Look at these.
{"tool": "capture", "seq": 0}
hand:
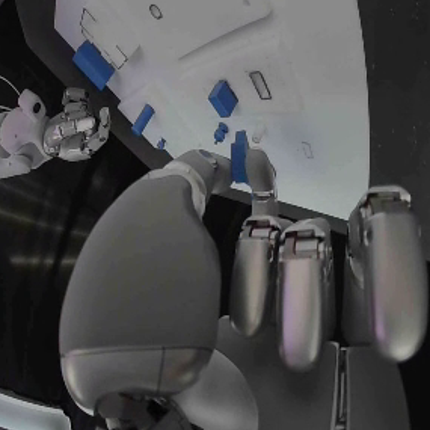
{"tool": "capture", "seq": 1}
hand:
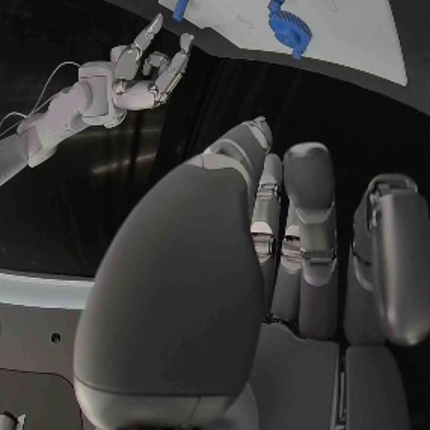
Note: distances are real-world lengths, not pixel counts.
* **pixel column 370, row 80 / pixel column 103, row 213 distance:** 141 cm
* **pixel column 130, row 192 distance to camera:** 125 cm
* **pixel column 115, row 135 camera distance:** 105 cm
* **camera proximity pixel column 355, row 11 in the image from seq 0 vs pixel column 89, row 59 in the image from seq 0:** Pixel column 355, row 11 in the image from seq 0
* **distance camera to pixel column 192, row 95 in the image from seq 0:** 21 cm
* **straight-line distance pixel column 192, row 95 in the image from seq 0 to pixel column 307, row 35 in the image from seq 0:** 14 cm
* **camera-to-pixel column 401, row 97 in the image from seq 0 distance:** 9 cm
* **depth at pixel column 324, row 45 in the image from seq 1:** 22 cm
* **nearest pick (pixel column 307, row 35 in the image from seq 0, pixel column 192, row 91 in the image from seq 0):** Pixel column 307, row 35 in the image from seq 0
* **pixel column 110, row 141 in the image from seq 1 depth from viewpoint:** 106 cm
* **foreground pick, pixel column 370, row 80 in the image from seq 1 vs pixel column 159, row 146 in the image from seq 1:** Pixel column 370, row 80 in the image from seq 1
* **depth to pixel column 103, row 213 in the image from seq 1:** 124 cm
